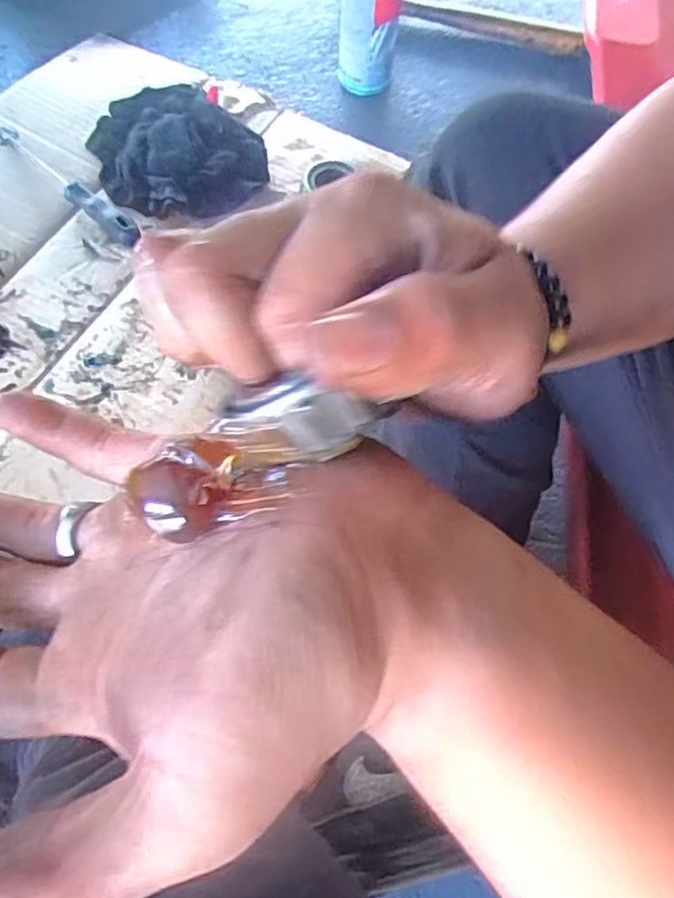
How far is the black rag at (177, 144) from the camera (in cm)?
68.5
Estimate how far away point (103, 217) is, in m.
0.640
